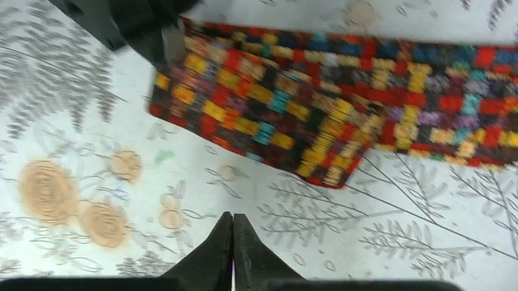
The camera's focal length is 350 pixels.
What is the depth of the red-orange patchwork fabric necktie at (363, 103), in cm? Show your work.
Physical size ≈ 5.2 cm
Edges: (358, 161), (369, 37)
Apparent size = √((369 − 358)² + (161 − 37)²) = 124 px
Distance = focal length × physical size / apparent size = 350 × 5.2 / 124 = 14.7 cm
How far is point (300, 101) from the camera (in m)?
0.148
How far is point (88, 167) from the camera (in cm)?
19.4
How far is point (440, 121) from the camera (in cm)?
14.0
